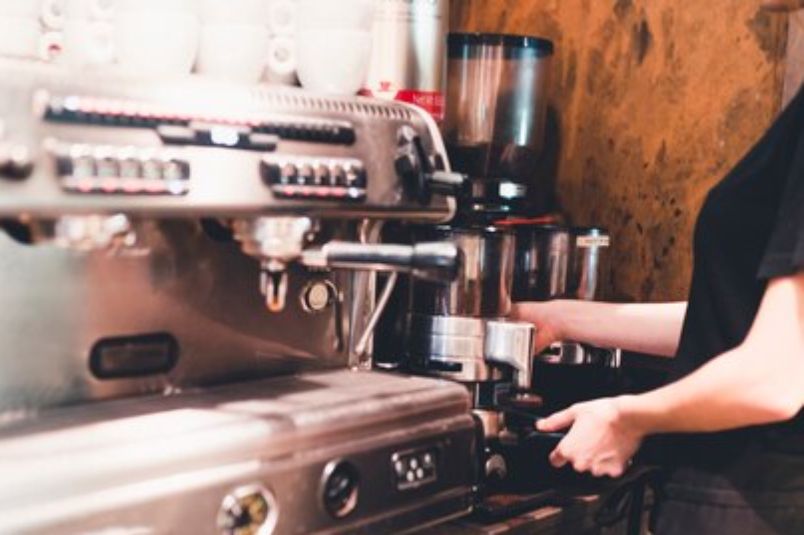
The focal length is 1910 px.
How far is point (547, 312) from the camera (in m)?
2.489
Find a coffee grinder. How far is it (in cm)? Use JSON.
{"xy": [503, 260], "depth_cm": 240.2}
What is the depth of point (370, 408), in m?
2.015
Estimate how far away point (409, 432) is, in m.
2.052
